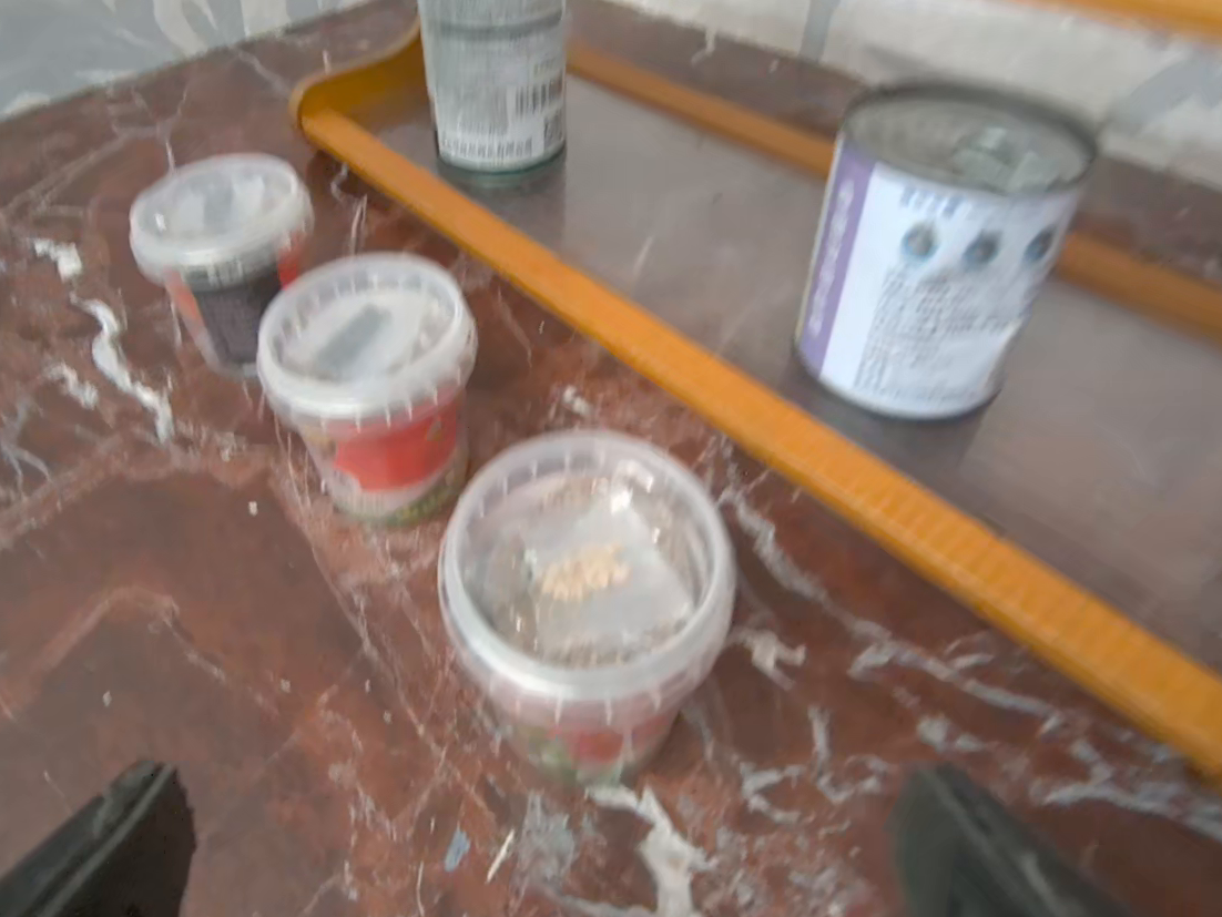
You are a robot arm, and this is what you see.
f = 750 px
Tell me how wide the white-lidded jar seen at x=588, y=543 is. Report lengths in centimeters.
6.8 cm.
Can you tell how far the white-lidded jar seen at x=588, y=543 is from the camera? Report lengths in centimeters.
18.4 cm.
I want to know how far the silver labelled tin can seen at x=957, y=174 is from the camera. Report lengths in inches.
8.6 in.
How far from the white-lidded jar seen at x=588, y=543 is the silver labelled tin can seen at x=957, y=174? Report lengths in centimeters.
14.8 cm.
